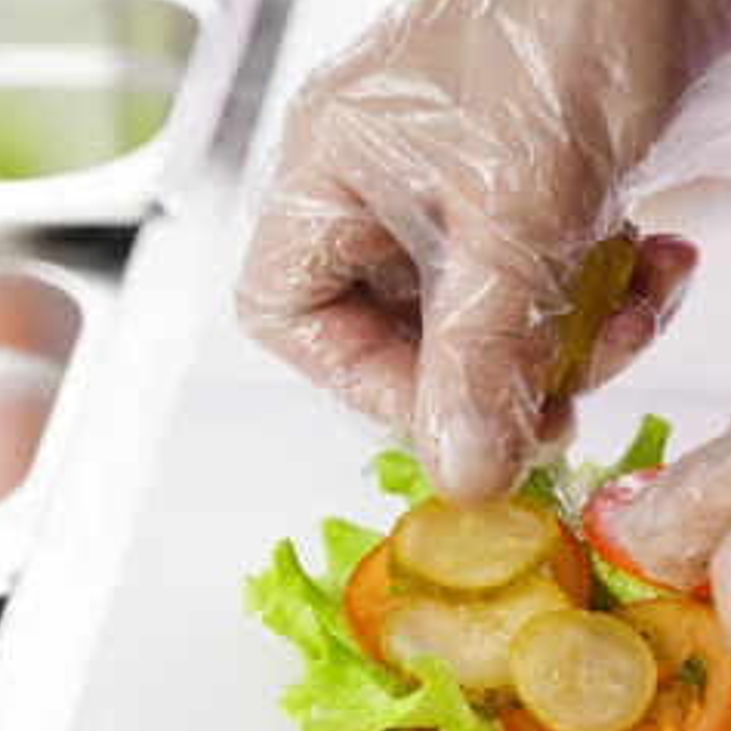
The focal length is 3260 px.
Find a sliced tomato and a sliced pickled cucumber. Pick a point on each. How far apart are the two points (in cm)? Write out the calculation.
Sliced tomato: at (664, 723), depth: about 74.2 cm
Sliced pickled cucumber: at (467, 633), depth: about 75.0 cm
Difference across the image: about 4.9 cm
Depth difference = 75.0 - 74.2 = 0.8 cm
Total distance = sqrt(difference across the image^2 + depth difference^2) = sqrt(4.9^2 + 0.8^2) = 5.0 cm
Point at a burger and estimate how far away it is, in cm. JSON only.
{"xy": [544, 689], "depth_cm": 73.1}
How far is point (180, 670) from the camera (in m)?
0.798
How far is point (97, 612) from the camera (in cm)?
81.2
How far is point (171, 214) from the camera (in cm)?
93.8
